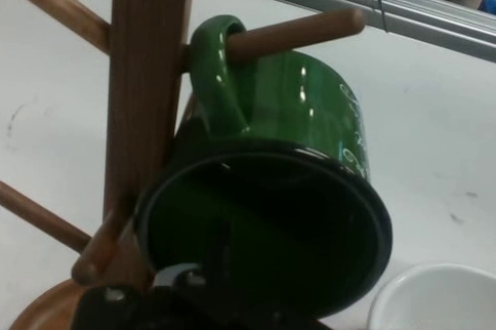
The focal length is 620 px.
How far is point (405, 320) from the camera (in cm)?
42.5
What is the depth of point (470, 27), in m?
0.904
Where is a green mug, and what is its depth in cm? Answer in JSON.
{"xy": [328, 222], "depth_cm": 25.1}
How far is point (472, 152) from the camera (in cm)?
63.2
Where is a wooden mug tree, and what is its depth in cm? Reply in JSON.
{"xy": [143, 40], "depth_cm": 19.8}
